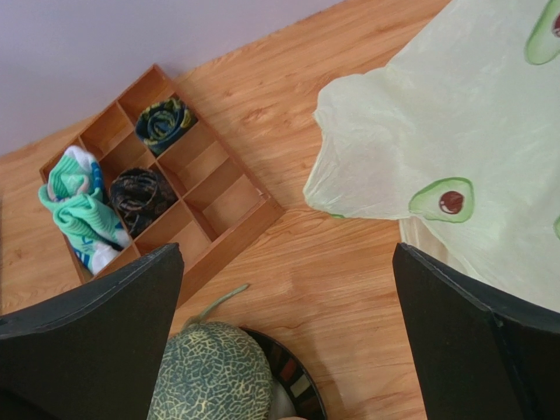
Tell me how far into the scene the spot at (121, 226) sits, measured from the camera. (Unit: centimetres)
around 51.0 cm
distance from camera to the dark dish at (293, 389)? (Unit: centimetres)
around 36.9 cm
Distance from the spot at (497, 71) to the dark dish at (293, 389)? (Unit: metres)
around 0.357 m
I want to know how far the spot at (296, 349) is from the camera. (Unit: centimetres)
around 40.3 cm
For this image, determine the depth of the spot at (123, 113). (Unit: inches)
around 23.3 in
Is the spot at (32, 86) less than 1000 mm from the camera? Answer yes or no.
yes
